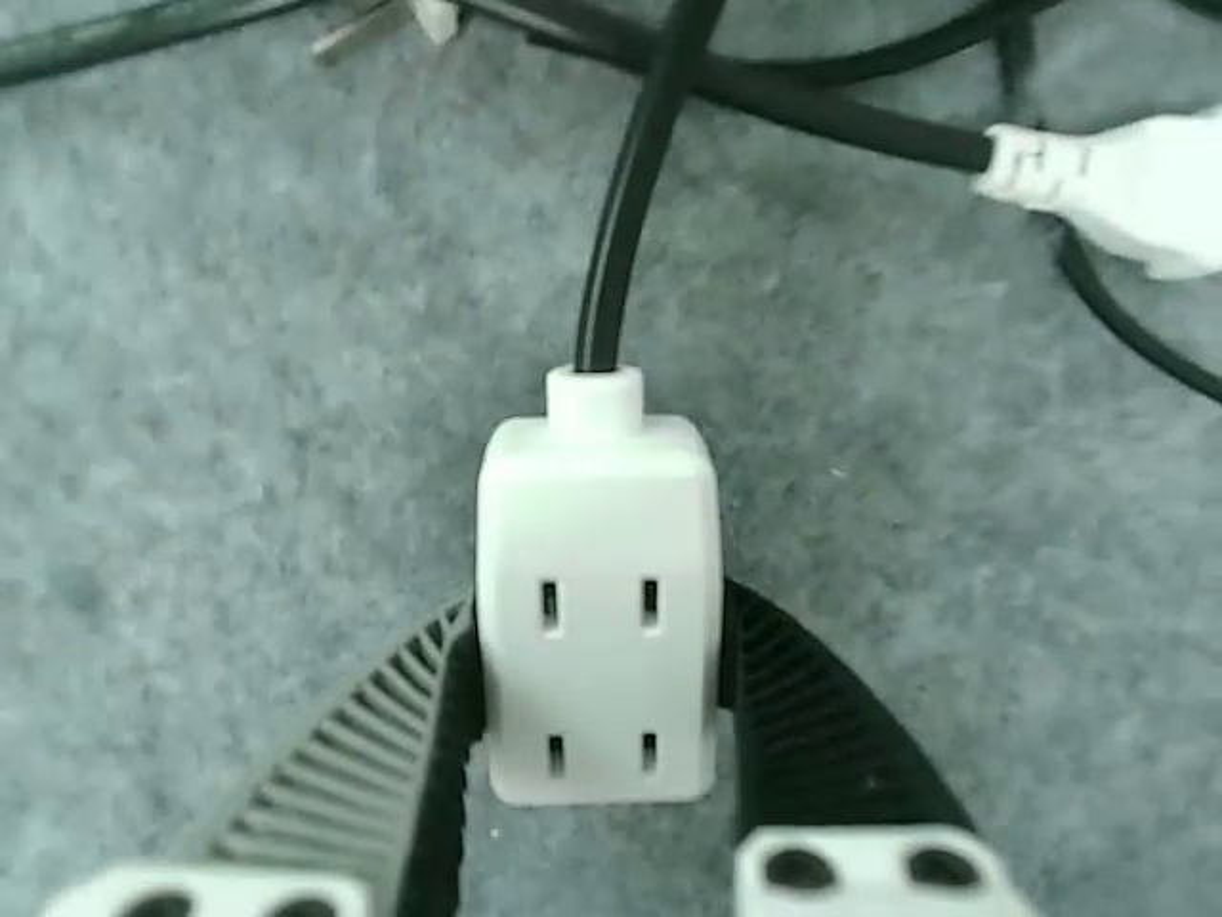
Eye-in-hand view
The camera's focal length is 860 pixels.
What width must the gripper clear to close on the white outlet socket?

roughly 0.031 m

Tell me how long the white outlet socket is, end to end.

0.056 m.

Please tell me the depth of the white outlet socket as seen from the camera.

Depth: 0.106 m.

